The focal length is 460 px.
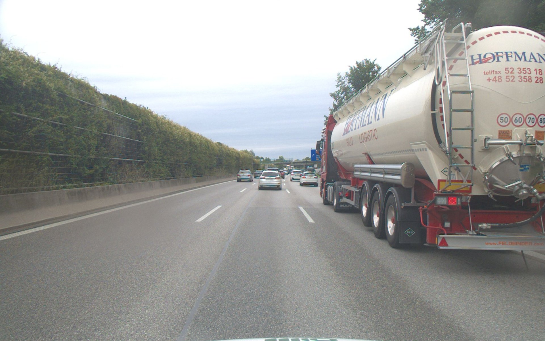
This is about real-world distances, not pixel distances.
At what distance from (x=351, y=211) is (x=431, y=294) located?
9.86 metres

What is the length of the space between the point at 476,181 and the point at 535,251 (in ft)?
3.74

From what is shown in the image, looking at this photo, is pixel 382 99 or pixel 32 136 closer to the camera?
pixel 382 99

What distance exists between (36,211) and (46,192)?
1078 millimetres

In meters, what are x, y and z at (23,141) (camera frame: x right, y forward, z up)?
(-7.29, 13.19, 0.72)

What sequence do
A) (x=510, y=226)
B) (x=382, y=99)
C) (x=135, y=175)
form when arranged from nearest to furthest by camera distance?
(x=510, y=226)
(x=382, y=99)
(x=135, y=175)

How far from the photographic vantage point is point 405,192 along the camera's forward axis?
8585 millimetres

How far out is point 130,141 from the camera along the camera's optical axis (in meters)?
23.6

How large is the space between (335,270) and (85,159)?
42.9 feet

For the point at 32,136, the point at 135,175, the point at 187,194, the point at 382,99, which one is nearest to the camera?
the point at 382,99

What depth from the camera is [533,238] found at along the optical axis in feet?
17.6

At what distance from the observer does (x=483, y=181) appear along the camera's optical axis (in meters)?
6.51

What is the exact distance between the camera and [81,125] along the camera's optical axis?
17.4 meters

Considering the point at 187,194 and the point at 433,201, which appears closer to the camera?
the point at 433,201

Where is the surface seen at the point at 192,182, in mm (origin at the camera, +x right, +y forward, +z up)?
(-6791, 37064, -1093)

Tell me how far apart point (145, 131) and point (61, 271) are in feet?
64.7

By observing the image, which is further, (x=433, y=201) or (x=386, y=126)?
(x=386, y=126)

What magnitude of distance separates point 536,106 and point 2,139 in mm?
12166

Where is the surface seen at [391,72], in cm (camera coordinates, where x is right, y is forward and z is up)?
(249, 1001, 198)

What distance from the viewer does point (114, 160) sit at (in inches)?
825

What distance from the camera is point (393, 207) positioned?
9.29 metres

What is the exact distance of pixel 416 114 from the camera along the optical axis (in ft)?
26.2

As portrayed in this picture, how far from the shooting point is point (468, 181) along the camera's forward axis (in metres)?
6.49
